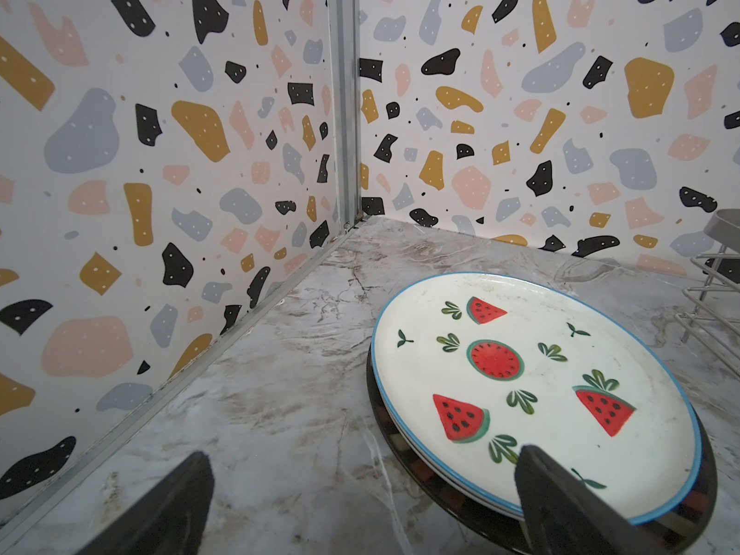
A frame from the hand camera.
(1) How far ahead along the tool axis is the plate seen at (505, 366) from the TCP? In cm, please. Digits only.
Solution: 12.2
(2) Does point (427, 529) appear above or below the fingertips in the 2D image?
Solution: Below
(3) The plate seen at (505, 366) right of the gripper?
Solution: Yes
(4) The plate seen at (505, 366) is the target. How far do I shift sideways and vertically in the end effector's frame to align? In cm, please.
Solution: right 10.9, down 6.3
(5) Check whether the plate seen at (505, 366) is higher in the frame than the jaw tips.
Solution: Yes
